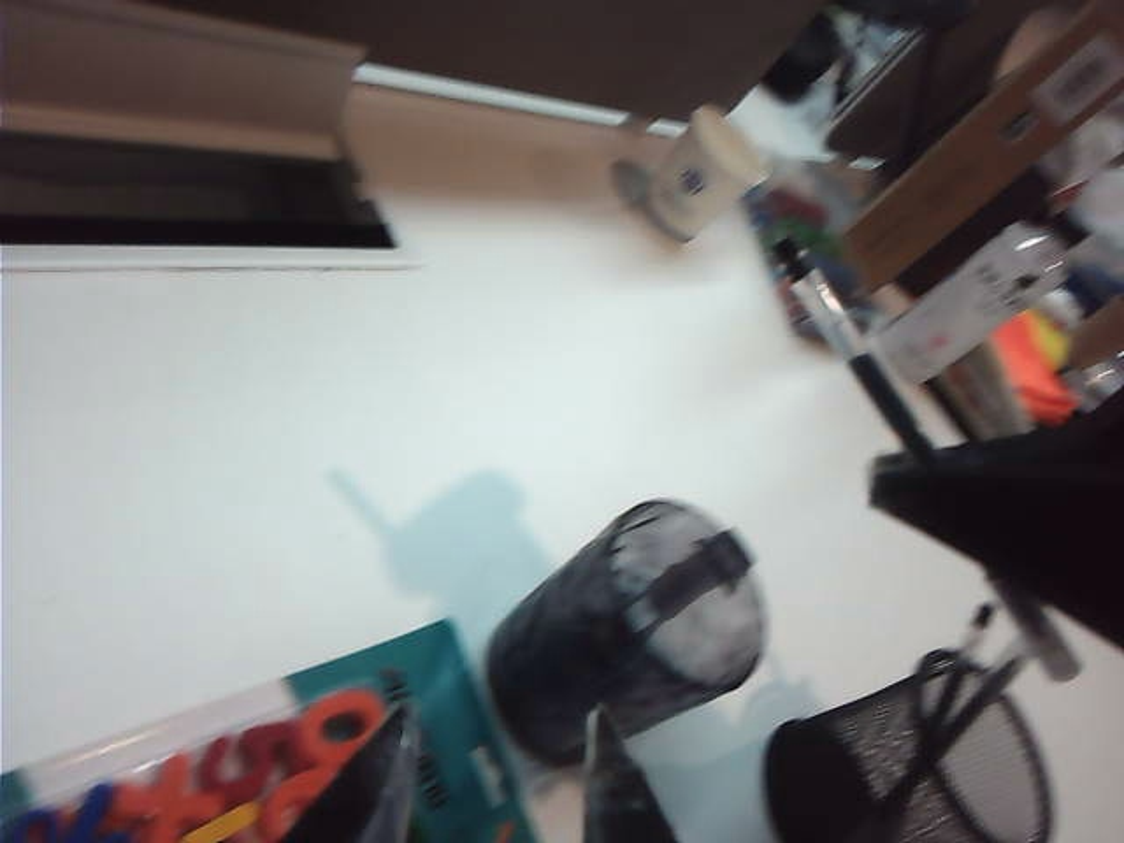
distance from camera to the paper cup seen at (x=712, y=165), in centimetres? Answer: 58.7
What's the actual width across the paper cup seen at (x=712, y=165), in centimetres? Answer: 5.9
